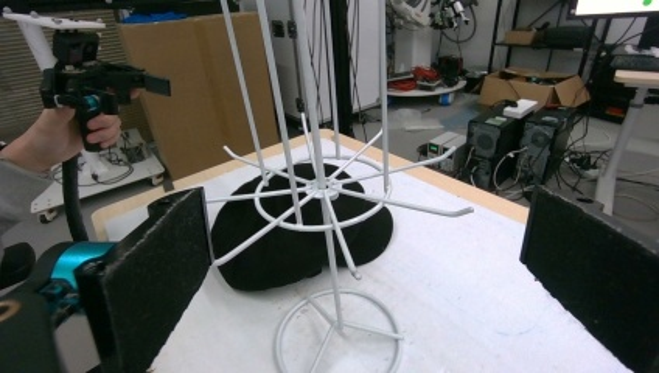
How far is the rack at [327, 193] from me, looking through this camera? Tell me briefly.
I'd estimate 0.24 metres.

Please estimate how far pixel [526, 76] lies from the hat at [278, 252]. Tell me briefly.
Approximately 2.73 metres.

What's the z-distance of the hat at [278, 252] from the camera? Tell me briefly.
About 0.41 metres from the camera.

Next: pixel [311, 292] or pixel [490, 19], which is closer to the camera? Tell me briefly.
Pixel [311, 292] is closest.

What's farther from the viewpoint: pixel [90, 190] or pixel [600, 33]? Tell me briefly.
The farther one is pixel [600, 33].

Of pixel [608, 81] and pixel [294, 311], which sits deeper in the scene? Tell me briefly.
My answer is pixel [608, 81].

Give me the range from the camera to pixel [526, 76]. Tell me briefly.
Looks like 2.49 metres.

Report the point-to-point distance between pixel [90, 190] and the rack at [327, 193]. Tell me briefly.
My estimate is 2.32 metres.

